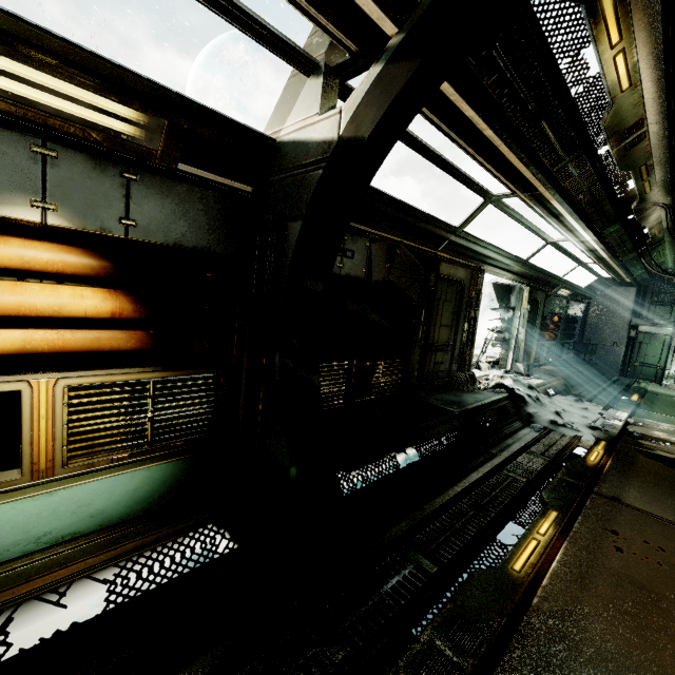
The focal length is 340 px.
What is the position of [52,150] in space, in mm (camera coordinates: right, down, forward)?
(-2064, -1354, 2441)

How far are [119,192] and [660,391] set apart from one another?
17.5m

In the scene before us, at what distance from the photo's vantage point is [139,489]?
2.80 metres

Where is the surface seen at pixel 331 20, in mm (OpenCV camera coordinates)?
(-39, -2146, 2285)

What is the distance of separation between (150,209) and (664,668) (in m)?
5.12

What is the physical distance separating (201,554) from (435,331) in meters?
5.44

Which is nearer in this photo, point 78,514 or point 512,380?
point 78,514

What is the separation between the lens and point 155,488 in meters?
2.84

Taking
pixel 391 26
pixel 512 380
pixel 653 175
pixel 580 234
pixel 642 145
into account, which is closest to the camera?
pixel 391 26

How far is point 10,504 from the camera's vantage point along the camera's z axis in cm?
247

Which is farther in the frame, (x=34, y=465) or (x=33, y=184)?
(x=34, y=465)

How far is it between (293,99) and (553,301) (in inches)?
481

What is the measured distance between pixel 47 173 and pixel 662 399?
16137mm

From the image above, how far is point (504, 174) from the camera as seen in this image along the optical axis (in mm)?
4484

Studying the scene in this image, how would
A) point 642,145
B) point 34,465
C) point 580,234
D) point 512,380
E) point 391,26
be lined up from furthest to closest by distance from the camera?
1. point 512,380
2. point 580,234
3. point 642,145
4. point 34,465
5. point 391,26

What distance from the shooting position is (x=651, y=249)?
9578 mm

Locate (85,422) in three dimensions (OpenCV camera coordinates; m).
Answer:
(-2.15, 0.72, 2.88)

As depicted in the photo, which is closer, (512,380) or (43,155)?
(43,155)

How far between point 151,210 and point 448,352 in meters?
6.13

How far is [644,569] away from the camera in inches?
126

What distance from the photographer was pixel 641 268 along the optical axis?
11.5 m

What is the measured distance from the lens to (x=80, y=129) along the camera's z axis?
2395 millimetres

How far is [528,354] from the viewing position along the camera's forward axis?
36.7ft
